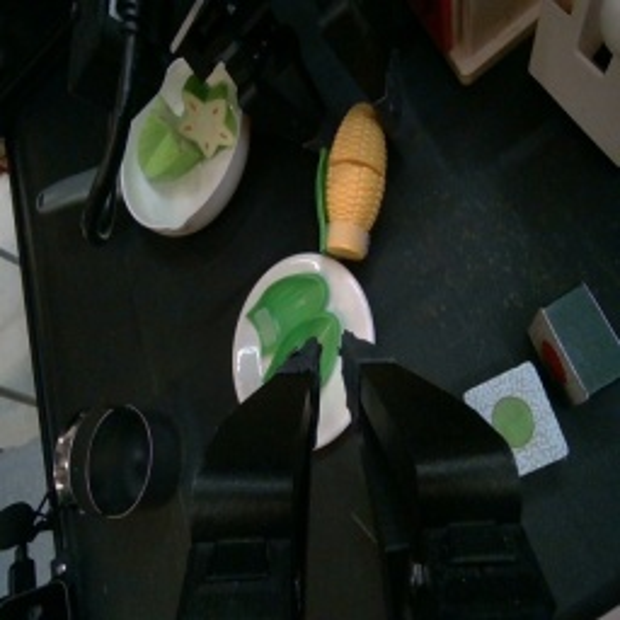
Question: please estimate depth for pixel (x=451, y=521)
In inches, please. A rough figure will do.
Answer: Approx. 3 inches

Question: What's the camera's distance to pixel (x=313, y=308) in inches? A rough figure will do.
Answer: Approx. 9 inches

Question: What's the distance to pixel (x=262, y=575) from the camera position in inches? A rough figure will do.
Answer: Approx. 3 inches

